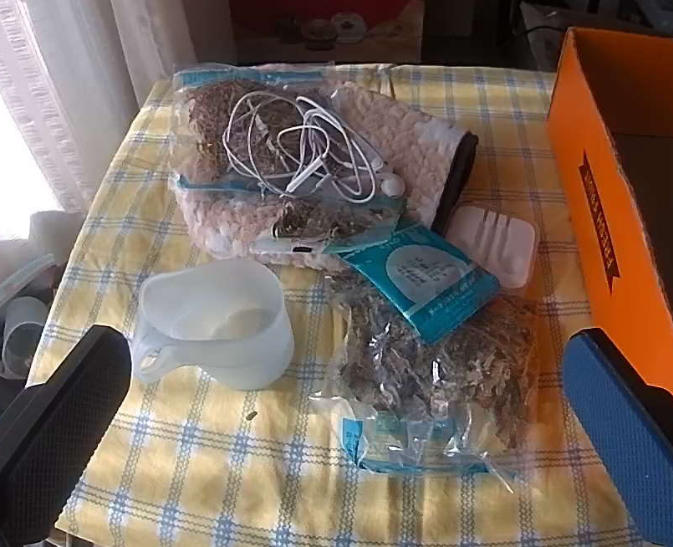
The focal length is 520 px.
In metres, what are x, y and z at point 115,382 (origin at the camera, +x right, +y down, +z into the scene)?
(-0.045, 0.024, 0.098)

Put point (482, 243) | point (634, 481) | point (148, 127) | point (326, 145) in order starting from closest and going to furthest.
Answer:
point (634, 481)
point (482, 243)
point (326, 145)
point (148, 127)

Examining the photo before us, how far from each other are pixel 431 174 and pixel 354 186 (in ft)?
0.170

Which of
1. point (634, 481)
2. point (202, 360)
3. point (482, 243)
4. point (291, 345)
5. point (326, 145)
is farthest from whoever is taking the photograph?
point (326, 145)

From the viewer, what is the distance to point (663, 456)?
6.6cm

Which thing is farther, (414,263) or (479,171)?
(479,171)

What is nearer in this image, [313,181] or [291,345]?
[291,345]

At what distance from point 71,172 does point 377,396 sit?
45.0cm

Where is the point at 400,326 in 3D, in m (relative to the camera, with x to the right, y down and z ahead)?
(0.032, 0.028, 0.264)

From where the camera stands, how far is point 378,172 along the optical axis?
0.343 meters

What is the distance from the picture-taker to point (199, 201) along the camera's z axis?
32.4 cm

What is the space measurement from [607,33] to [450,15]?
1.696 ft

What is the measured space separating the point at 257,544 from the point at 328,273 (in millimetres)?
157

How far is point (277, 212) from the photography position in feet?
1.040

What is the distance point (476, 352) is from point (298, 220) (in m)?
0.123

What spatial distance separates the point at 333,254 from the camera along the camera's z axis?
27.7cm

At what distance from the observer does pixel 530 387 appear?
0.836 ft

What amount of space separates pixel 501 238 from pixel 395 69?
0.214 m

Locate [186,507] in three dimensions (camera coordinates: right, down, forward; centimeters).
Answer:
(-7.6, 12.3, 24.1)

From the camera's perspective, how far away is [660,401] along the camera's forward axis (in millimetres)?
77

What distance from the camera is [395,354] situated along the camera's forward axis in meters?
0.261

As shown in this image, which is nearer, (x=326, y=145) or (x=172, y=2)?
(x=326, y=145)

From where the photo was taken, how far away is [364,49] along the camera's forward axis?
0.743 m
